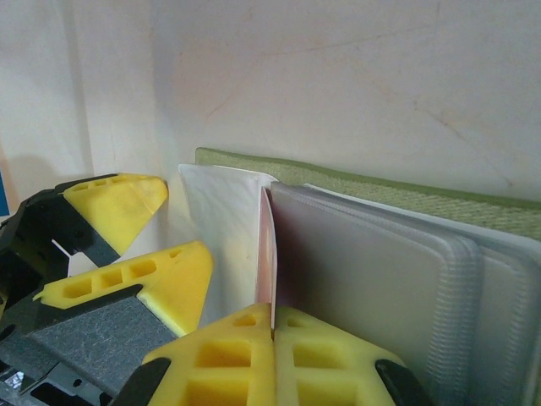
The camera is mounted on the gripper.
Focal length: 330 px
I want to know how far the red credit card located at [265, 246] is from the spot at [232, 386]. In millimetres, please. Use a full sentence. Measured point to point, the red credit card located at [265, 246] and the spot at [232, 386] are 68 mm apart.
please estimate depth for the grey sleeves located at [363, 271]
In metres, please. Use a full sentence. The distance from the camera to the grey sleeves located at [363, 271] is 0.085 m.
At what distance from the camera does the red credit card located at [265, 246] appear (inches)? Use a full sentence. In camera coordinates, the red credit card located at [265, 246] has a depth of 4.9 in.
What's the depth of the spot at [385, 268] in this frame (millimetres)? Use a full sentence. The distance from the camera to the spot at [385, 268] is 79 mm.
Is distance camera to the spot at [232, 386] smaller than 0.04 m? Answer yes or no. No.
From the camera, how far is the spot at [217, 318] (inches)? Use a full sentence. From the lens, the spot at [217, 318] is about 7.3 in away.
